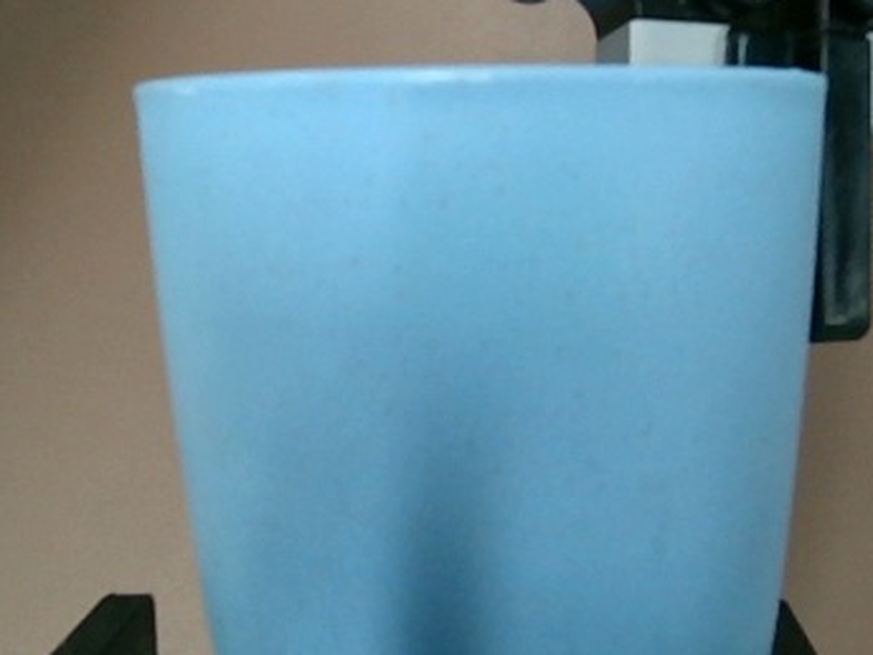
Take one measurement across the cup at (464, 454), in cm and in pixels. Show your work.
Real size: about 6.1 cm
Endpoints: (181, 454), (795, 454)
Apparent size = 795 - 181 = 614 px
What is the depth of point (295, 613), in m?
0.090
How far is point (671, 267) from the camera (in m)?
0.081
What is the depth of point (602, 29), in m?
0.102
